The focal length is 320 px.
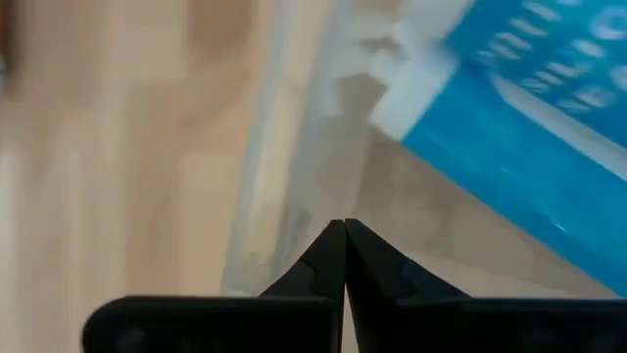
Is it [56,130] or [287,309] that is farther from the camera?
[56,130]

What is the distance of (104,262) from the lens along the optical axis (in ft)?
0.799

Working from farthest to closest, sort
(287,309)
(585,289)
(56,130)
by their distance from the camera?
(56,130) → (585,289) → (287,309)

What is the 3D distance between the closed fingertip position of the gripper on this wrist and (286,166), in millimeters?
115

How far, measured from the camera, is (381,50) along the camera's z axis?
202 millimetres

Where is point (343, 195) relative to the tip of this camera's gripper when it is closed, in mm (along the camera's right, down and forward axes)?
(8, -8, 104)

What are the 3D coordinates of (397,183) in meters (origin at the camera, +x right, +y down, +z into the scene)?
(0.053, 0.003, 0.208)

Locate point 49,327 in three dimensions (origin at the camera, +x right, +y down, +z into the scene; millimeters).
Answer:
(-217, 120, 256)

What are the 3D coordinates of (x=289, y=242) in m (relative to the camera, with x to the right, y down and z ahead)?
(-0.019, 0.044, 0.222)

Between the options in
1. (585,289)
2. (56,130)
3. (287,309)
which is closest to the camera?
(287,309)

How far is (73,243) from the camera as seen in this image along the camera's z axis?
24.6cm

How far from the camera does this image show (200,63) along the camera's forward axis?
0.718 ft

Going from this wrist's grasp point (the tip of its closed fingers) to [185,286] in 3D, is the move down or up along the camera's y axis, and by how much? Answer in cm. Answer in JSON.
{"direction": "down", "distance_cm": 6.1}

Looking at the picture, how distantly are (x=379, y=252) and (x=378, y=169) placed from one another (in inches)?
5.33

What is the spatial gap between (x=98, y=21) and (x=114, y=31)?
0.015 m

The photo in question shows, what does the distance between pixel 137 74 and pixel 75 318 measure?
20.0cm

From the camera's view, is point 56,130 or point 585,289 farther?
point 56,130

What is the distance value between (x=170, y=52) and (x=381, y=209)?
7.15 inches

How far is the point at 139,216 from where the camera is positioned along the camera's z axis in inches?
9.29

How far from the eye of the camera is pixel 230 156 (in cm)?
22.2

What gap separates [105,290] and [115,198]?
2.93 inches

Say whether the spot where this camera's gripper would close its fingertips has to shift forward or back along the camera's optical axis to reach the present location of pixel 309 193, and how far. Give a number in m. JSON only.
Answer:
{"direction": "forward", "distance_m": 0.107}

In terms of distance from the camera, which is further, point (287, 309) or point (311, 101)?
point (311, 101)

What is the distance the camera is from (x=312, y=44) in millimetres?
208

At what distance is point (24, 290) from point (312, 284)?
1.034 feet

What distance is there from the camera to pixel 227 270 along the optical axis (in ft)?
0.753

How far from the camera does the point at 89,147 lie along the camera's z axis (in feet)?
0.775
